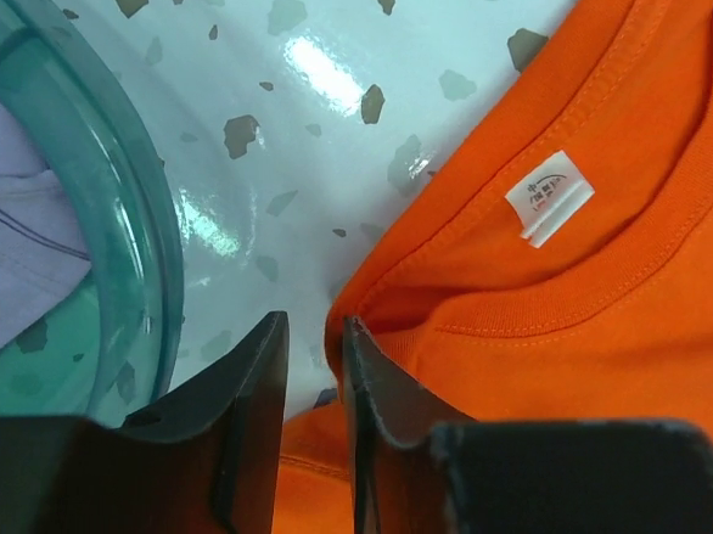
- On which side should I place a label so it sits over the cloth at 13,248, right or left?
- Left
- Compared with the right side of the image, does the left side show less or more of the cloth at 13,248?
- More
